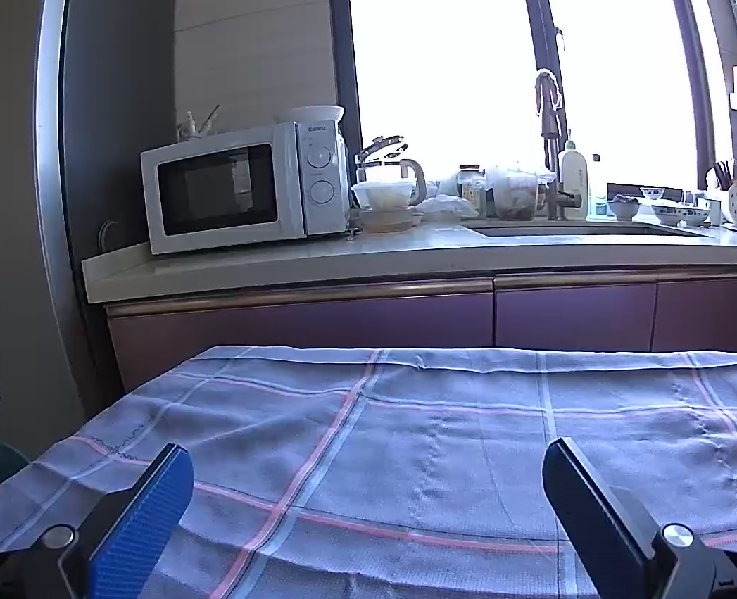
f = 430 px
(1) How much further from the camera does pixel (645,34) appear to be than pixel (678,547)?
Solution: Roughly 111.4 cm.
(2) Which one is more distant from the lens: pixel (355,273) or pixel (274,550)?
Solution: It's pixel (355,273).
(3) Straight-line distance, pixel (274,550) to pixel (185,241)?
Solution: Roughly 81.7 cm.
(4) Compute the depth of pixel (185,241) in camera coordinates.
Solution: Roughly 89.2 cm.
